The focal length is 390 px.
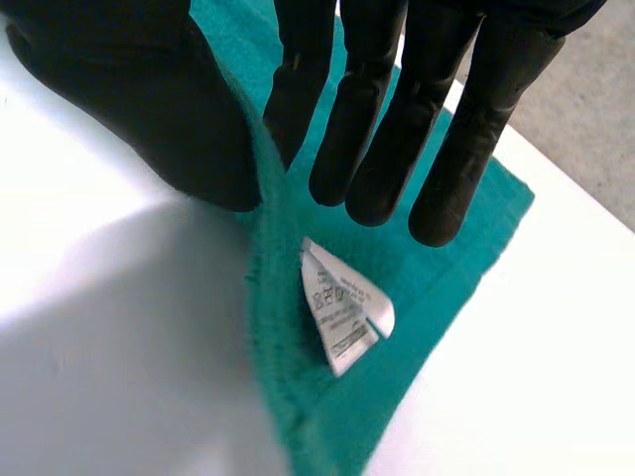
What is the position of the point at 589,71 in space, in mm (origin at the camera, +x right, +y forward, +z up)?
(370, 520, 219)

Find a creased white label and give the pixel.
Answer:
[342,317]

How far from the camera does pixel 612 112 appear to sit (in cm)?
52.1

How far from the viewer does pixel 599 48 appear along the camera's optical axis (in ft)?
1.660

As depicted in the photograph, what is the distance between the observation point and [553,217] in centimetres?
44.6

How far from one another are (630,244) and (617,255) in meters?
0.069

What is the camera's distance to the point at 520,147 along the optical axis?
55.0 cm

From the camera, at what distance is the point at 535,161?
21.33 inches

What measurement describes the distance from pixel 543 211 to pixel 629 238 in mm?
189

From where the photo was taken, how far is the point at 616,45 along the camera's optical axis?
1.629ft

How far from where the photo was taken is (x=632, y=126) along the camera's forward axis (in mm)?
514

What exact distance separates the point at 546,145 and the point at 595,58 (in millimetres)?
123

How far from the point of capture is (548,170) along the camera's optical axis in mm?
544

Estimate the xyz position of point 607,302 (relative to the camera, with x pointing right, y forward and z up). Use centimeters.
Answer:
(29.6, 39.0, -6.9)

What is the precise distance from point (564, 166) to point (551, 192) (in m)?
0.116
